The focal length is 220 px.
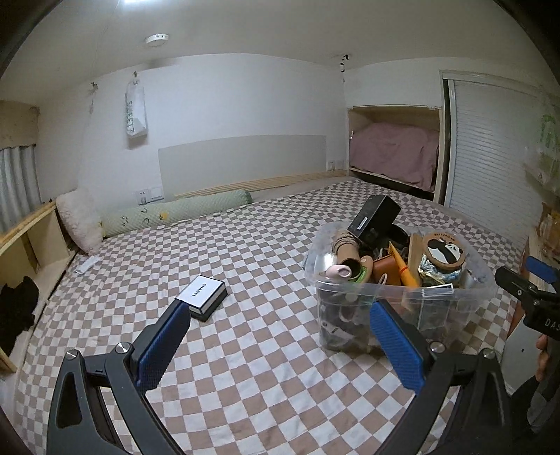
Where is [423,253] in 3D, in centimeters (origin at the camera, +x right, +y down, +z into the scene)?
(27.1, 2.5, 33.3)

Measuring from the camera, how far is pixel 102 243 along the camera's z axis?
856 millimetres

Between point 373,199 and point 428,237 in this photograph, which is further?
point 373,199

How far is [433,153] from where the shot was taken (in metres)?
0.940

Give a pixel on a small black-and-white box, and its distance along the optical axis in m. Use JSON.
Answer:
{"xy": [202, 296], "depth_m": 0.518}

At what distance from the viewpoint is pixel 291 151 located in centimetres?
139.5

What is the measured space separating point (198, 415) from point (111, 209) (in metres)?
1.221

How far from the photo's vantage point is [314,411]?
0.279m

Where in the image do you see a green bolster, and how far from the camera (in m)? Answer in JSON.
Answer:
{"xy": [175, 215], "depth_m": 1.073}

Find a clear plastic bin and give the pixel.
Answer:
(452,298)

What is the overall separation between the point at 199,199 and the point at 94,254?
0.659 m

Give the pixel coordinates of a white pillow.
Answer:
(79, 219)

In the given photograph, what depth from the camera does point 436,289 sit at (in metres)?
0.263

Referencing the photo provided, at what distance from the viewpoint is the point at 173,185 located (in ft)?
3.721

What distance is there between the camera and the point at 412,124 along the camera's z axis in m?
1.193

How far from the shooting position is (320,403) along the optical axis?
29.3 centimetres

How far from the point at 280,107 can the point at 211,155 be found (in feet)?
1.819

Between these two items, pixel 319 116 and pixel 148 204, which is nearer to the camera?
pixel 148 204

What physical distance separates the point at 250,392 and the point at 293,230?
0.697m

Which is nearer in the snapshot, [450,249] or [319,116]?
[450,249]

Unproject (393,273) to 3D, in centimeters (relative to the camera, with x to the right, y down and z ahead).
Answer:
(19.9, 5.8, 32.9)
